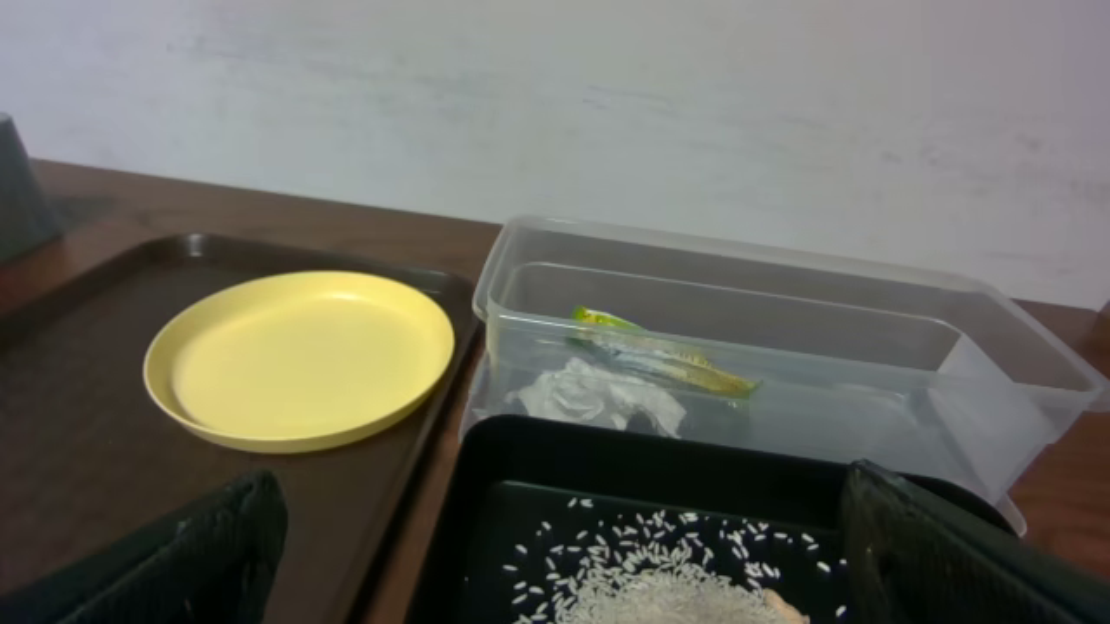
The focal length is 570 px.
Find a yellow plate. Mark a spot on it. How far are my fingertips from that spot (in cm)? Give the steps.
Where the fingertips would meet: at (548, 516), depth ≈ 9.5 cm
Yellow plate: at (302, 357), depth ≈ 37.8 cm
Ahead = object depth - fingertip depth = 37.8 - 9.5 = 28.3 cm
Right of the fingertips ≈ -16.6 cm
Down from the fingertips ≈ -0.2 cm
Distance = √(ahead² + right² + down²) = √(28.3² + (-16.6)² + (-0.2)²) = 32.8 cm
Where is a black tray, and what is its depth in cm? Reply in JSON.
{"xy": [106, 465], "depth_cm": 29.1}
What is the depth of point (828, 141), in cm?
53.3
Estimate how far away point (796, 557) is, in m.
0.286
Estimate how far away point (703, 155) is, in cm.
55.3
